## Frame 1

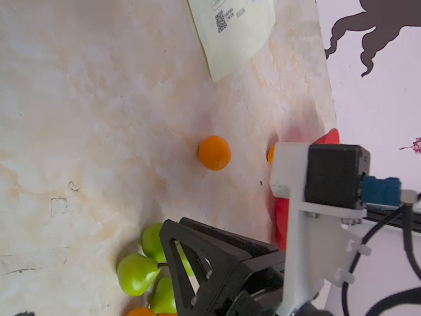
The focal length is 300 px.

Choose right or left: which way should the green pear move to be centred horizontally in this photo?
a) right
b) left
a) right
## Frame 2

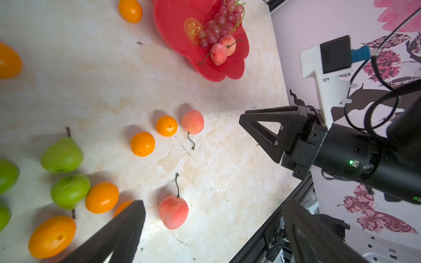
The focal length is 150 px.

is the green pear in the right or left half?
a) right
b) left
b) left
